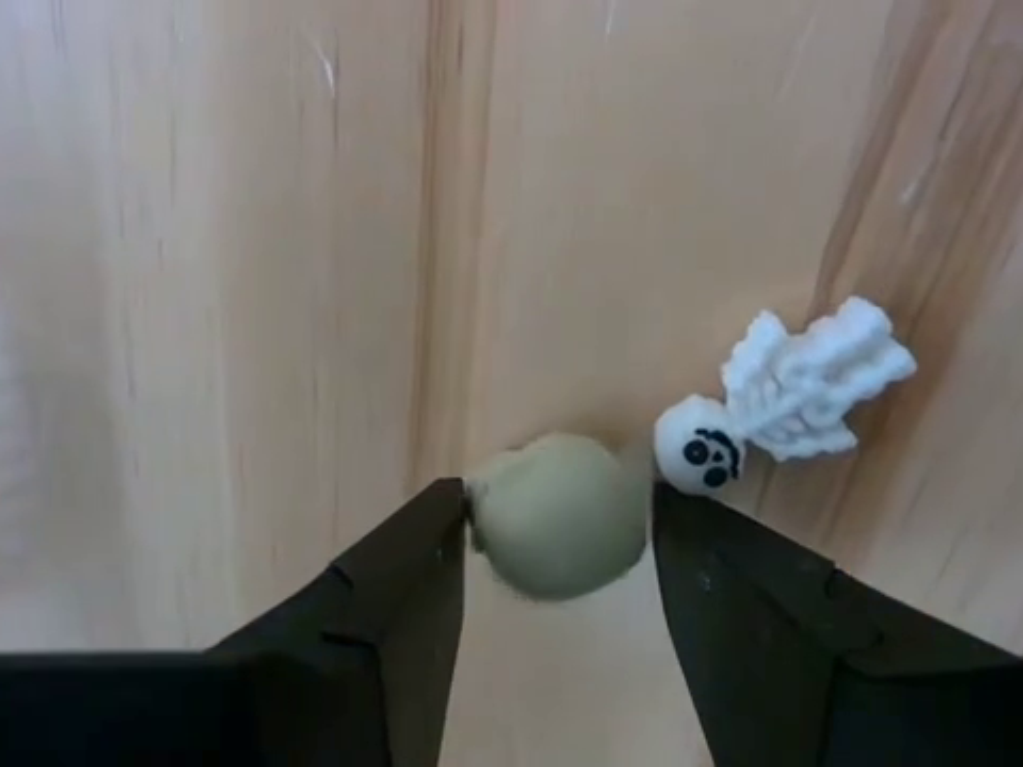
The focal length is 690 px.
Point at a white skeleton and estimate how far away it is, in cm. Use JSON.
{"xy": [798, 380], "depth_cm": 9.2}
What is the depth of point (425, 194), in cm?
9.7
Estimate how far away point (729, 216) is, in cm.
9.3
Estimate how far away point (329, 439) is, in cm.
11.5
